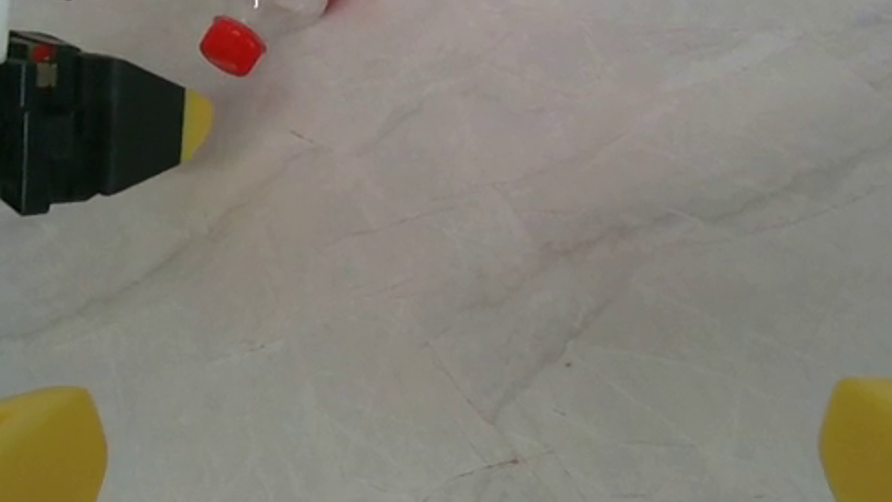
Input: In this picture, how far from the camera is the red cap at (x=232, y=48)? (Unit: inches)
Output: about 15.0 in
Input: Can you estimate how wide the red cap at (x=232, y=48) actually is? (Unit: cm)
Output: about 2.9 cm
